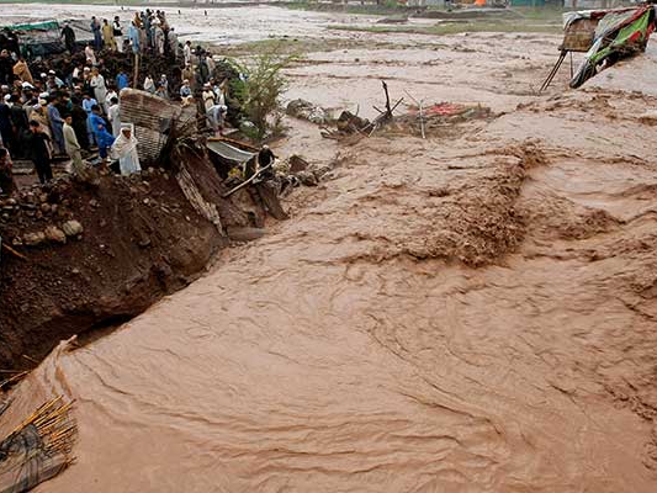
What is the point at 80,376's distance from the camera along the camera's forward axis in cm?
508

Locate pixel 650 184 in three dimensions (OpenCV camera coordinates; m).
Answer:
(5.19, -1.01, 8.01)

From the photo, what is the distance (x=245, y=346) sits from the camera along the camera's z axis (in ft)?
17.7

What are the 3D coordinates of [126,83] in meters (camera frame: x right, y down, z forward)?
(-5.14, -4.17, 13.50)

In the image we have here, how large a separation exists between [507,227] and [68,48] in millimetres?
16210

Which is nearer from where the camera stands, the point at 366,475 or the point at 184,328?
the point at 366,475

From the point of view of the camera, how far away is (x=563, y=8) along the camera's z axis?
40.5m

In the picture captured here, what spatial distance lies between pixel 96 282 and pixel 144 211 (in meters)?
1.38

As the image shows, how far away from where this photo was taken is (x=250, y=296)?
6503 mm

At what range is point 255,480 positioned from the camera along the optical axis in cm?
381

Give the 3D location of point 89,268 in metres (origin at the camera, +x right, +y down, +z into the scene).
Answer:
(-3.22, 0.29, 7.17)

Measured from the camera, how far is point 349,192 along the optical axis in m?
9.77

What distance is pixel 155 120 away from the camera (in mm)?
8768

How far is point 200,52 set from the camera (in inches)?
657

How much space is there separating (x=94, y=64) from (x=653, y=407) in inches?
584

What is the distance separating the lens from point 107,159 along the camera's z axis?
347 inches

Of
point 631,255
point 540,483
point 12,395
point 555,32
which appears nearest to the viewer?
point 540,483

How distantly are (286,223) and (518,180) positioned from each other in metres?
4.11

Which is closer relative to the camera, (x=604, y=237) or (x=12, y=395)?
(x=12, y=395)

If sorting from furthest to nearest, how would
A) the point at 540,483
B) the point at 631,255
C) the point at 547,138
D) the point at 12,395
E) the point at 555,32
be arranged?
the point at 555,32, the point at 547,138, the point at 631,255, the point at 12,395, the point at 540,483

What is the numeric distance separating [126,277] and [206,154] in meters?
3.20

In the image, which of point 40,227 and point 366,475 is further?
point 40,227

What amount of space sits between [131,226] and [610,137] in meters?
9.65
